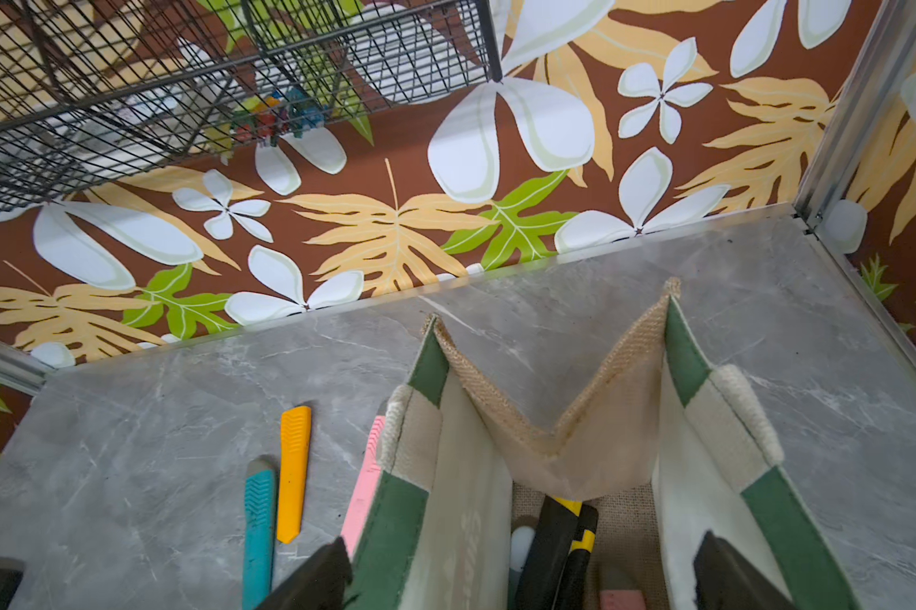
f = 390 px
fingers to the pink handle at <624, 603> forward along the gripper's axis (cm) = 12.7
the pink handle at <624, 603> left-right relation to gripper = right
